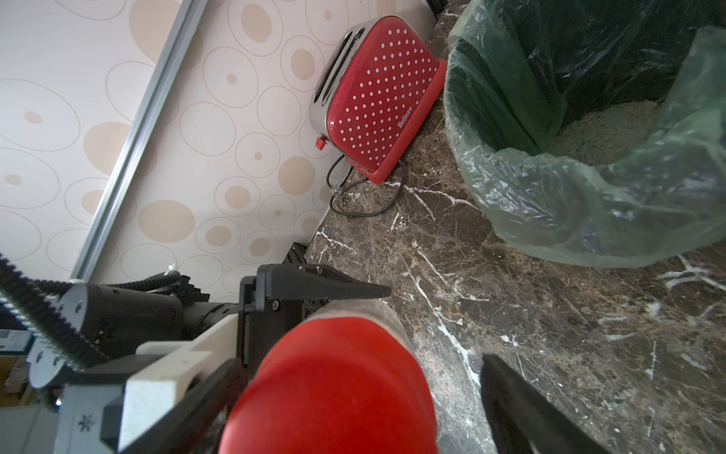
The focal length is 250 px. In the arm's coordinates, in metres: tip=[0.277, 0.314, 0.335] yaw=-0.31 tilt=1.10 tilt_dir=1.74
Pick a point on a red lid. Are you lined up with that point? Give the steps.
Red lid: pixel (334, 392)
Where the gripper would land, going straight down: (363, 370)
Offset right in the image ≈ 0.009 m, ignoring height (the point only appears left of the landing spot because of the viewpoint)
Offset up in the image ≈ -0.005 m
Image right, in the arm's axes = (cos(yaw), sin(yaw)) = (cos(-0.31), sin(-0.31)) = (0.952, -0.305)
Image up, in the arm's axes = (-sin(yaw), cos(yaw)) = (0.305, 0.952)
Move = offset right * image right + offset up * image up = 0.009 * (0.952, -0.305) + (-0.005) * (0.305, 0.952) = (0.007, -0.008) m
Goal = tip + move = (0.277, 0.314) + (0.007, -0.008) = (0.284, 0.306) m
Distance to move = sqrt(0.007^2 + (-0.008)^2) = 0.011 m
Lined up (within 0.02 m)? 0.011 < 0.02, so yes
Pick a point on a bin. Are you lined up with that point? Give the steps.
Bin: pixel (550, 197)
Where the gripper would land, going straight down: (363, 370)
Offset right in the image ≈ 0.068 m
Offset up in the image ≈ 0.080 m
Image right, in the arm's axes = (cos(yaw), sin(yaw)) = (cos(-0.31), sin(-0.31)) = (0.952, -0.305)
Image up, in the arm's axes = (-sin(yaw), cos(yaw)) = (0.305, 0.952)
Move = offset right * image right + offset up * image up = 0.068 * (0.952, -0.305) + 0.080 * (0.305, 0.952) = (0.089, 0.055) m
Goal = tip + move = (0.277, 0.314) + (0.089, 0.055) = (0.366, 0.369) m
Distance to move = sqrt(0.089^2 + 0.055^2) = 0.105 m
Lined up (within 0.02 m)? 0.105 >= 0.02, so no
